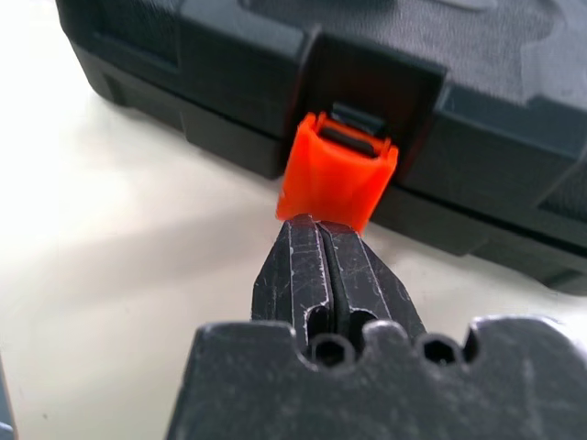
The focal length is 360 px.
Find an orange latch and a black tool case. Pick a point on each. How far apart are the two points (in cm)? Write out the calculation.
Orange latch: at (337, 174), depth ≈ 9.9 cm
Black tool case: at (476, 110), depth ≈ 8.9 cm
Gap in the image plane ≈ 3.6 cm
Depth gap = 9.9 − 8.9 = 1.0 cm
Straight-line distance = √(gap in the image plane² + depth gap²) = √(3.6² + 1.0²) = 3.7 cm
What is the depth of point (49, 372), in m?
0.100
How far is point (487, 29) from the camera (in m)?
0.105
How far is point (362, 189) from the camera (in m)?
0.102
